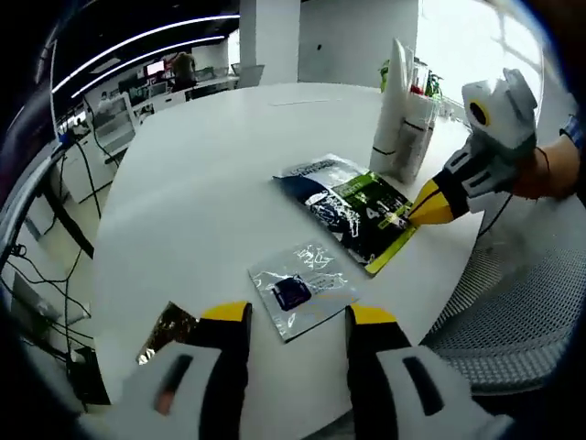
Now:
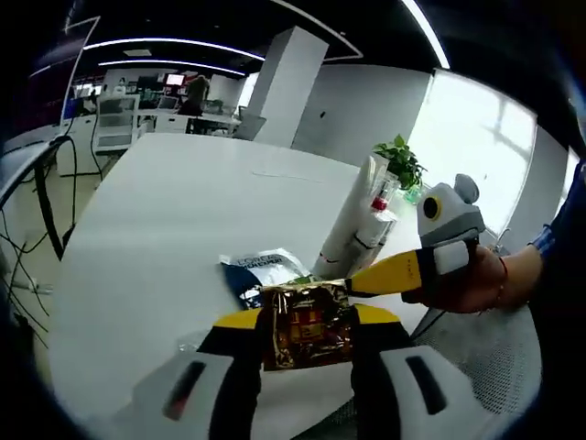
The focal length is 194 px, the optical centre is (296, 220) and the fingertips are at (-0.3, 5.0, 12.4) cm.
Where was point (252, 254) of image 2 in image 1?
[302, 163]
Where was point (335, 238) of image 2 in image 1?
[385, 128]
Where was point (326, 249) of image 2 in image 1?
[379, 142]
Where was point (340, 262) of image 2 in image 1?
[396, 152]
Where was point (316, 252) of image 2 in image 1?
[367, 151]
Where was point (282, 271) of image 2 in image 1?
[341, 172]
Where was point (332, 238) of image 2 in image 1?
[382, 129]
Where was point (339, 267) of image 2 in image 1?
[397, 157]
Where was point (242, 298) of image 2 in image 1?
[307, 204]
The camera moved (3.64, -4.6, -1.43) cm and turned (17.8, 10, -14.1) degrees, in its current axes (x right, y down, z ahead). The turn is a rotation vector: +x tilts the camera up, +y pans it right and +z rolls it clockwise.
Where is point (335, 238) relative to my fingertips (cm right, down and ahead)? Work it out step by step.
In image 1: (385, 128)
Lens distortion: too large to triangulate
Depth by eye ≈ 25.2 cm
Right of the camera = (x - centre x) * depth / focal length = (335 - 296) * 25.2 / 194 = 5.1 cm
Down from the camera = (y - centre y) * depth / focal length = (238 - 220) * 25.2 / 194 = 2.3 cm
From the fingertips = (right, down, depth) - fingertips = (5.1, 2.3, 25.2) - (-0.3, 5.0, 12.4) = (5.4, -2.7, 12.8) cm
Between the fingers? no
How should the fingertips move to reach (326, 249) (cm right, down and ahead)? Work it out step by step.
In image 1: (379, 142)
Lens distortion: too large to triangulate
Depth by eye ≈ 26.5 cm
Right of the camera ≈ 4.2 cm
Down from the camera ≈ 4.1 cm
From the fingertips = (right, down, depth) - fingertips = (4.2, 4.1, 26.5) - (-0.3, 5.0, 12.4) = (4.5, -0.9, 14.1) cm
Between the fingers? no
